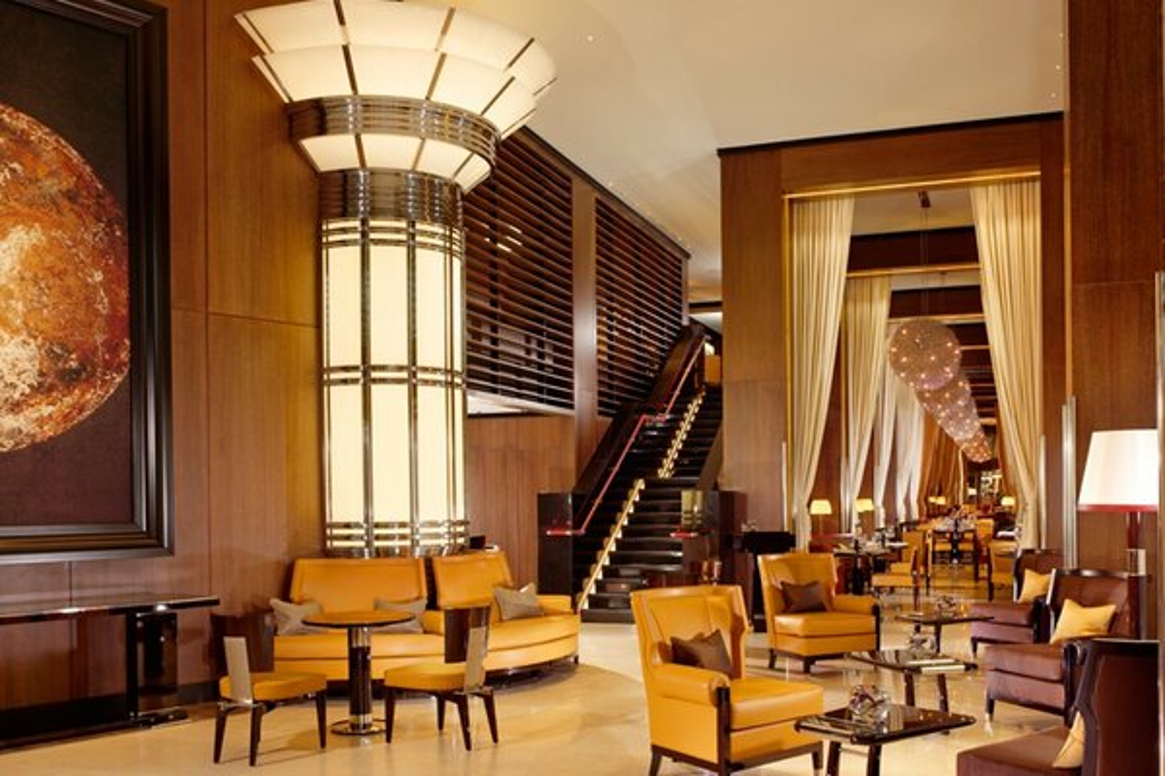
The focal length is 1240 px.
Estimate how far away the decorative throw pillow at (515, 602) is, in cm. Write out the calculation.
Edges: (495, 602), (541, 602)
Physical span ≈ 32.1 cm
Apparent span = 541 − 495 = 46 px
Distance = focal length × physical span ÷ apparent span = 1240 × 32.1 ÷ 46 = 865.3 cm
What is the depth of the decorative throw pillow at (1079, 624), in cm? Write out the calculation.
Edges: (1050, 642), (1115, 605)
Physical span ≈ 43.2 cm
Apparent span = √((1115 − 1050)² + (642 − 605)²) = 75 px
Distance = focal length × physical span ÷ apparent span = 1240 × 43.2 ÷ 75 = 714.2 cm
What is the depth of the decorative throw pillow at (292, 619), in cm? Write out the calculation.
Edges: (270, 607), (320, 607)
Physical span ≈ 31.6 cm
Apparent span = 320 − 270 = 50 px
Distance = focal length × physical span ÷ apparent span = 1240 × 31.6 ÷ 50 = 783.7 cm
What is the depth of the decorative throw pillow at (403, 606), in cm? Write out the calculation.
Edges: (374, 605), (426, 605)
Physical span ≈ 34.3 cm
Apparent span = 426 − 374 = 52 px
Distance = focal length × physical span ÷ apparent span = 1240 × 34.3 ÷ 52 = 817.9 cm
